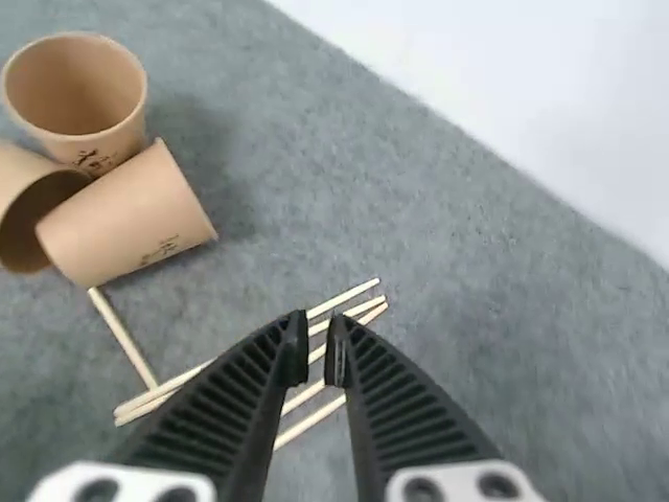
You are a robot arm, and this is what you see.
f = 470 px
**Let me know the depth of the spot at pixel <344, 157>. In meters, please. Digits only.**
0.381

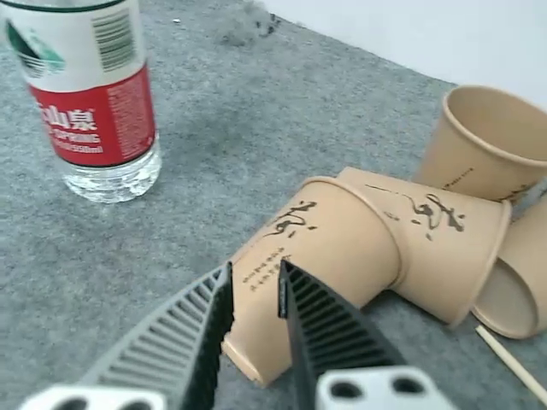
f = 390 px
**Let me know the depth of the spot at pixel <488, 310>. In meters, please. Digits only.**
0.210

